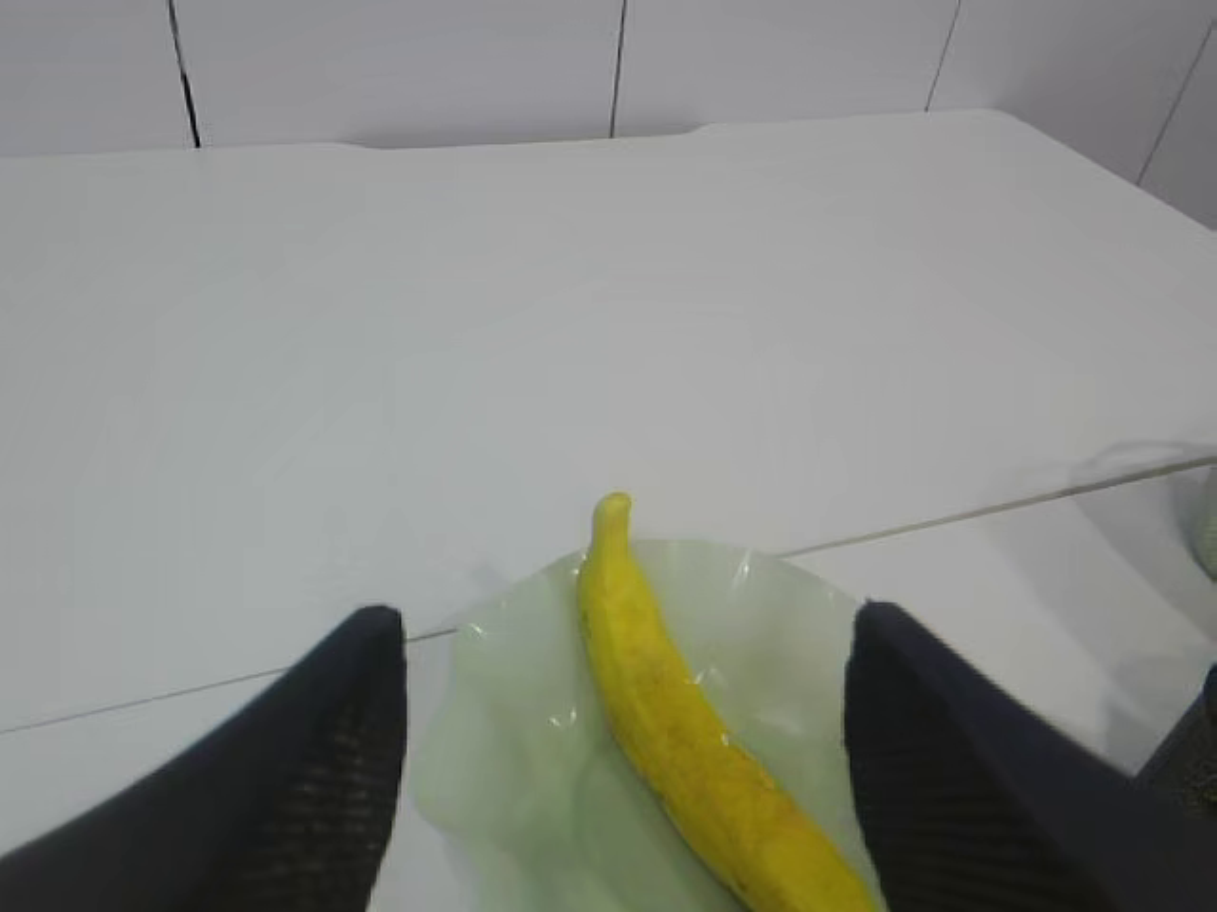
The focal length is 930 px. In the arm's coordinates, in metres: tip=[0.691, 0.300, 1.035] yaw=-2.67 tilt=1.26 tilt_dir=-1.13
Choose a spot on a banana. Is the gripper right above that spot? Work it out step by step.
Banana: pixel (695, 741)
Spot straight below the gripper: below the image
Error right in the image ~ 0.056 m
Error up in the image ~ 0.143 m
Image right, in the arm's axes = (cos(yaw), sin(yaw)) = (cos(-2.67), sin(-2.67)) = (-0.891, -0.454)
Image up, in the arm's axes = (-sin(yaw), cos(yaw)) = (0.454, -0.891)
Move = error right * image right + error up * image up = 0.056 * (-0.891, -0.454) + 0.143 * (0.454, -0.891) = (0.015, -0.153) m
Target = tip + move = (0.691, 0.300) + (0.015, -0.153) = (0.706, 0.147) m
Length of the move = sqrt(0.015**2 + (-0.153)**2) = 0.154 m
Lined up (within 0.02 m)? 0.154 >= 0.02, so no
